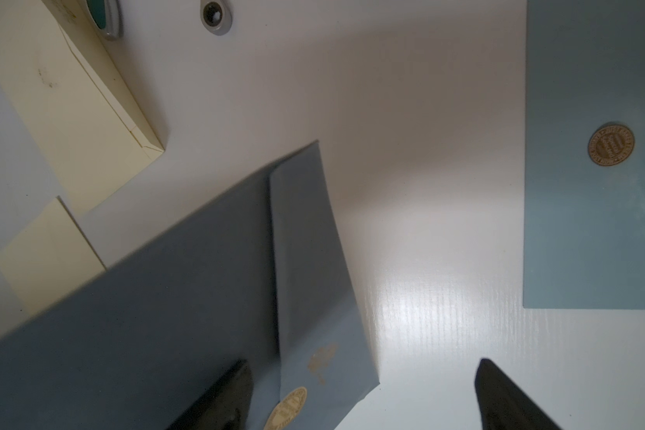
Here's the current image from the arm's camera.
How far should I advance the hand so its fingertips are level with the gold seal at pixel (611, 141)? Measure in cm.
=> 13.1 cm along the approach axis.
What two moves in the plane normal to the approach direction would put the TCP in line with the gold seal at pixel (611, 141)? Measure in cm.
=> Shift it 17.8 cm to the right and 5.7 cm up.
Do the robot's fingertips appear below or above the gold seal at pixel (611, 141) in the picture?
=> The robot's fingertips appear below the gold seal at pixel (611, 141) in the picture.
